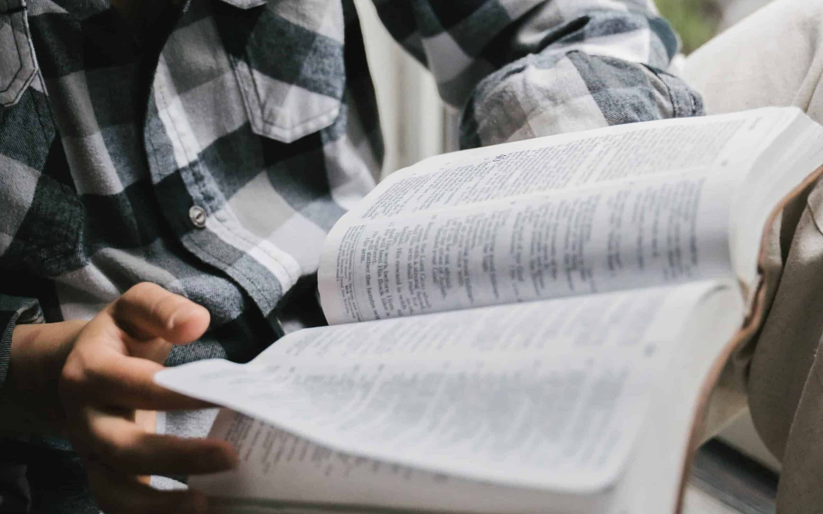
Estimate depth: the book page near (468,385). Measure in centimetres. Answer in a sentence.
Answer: From the lens, the book page near (468,385) is about 31.8 centimetres away.
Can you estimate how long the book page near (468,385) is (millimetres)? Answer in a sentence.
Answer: At full length, the book page near (468,385) measures close to 220 millimetres.
